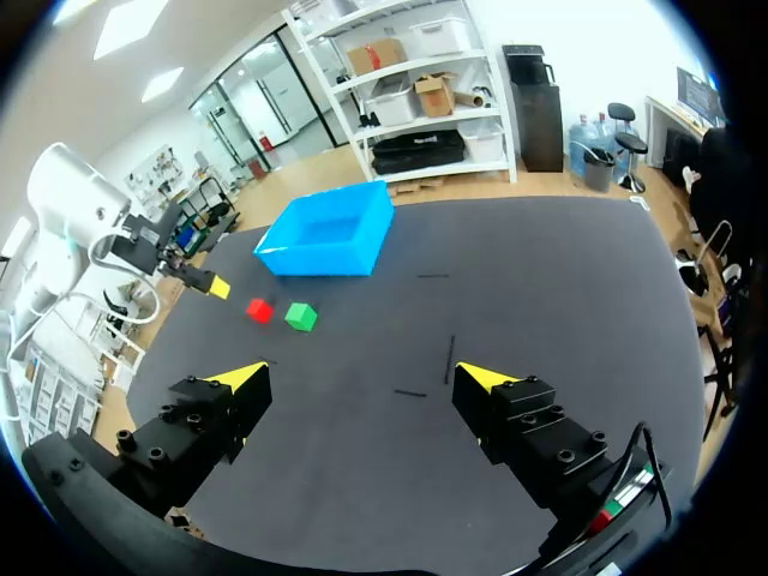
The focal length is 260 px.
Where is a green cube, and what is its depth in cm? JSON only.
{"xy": [300, 317], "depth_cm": 35.0}
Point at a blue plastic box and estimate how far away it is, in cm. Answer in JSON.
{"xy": [329, 233], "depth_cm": 51.3}
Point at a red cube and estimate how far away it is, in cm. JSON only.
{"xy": [259, 311], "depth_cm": 40.1}
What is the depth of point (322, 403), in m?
0.28
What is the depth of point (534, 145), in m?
1.36
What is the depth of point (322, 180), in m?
2.67
